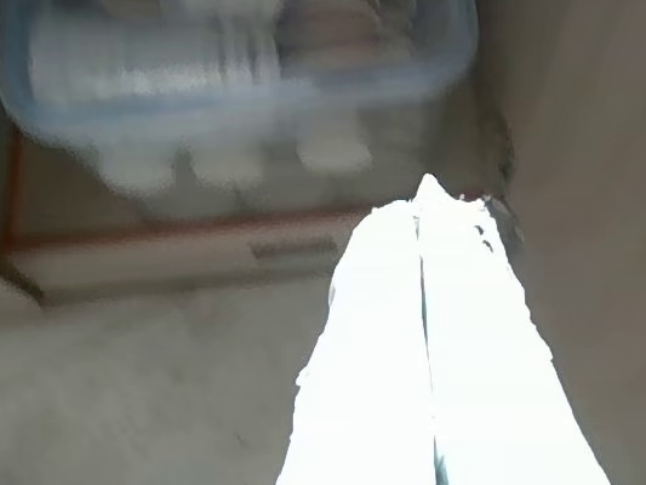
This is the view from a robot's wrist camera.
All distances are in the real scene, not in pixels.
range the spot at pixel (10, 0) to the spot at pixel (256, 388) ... 376 millimeters.
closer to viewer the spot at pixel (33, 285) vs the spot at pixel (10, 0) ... The spot at pixel (10, 0).
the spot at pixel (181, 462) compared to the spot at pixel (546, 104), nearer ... The spot at pixel (546, 104).
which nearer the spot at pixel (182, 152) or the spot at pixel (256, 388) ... The spot at pixel (182, 152).
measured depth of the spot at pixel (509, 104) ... 502 millimeters.
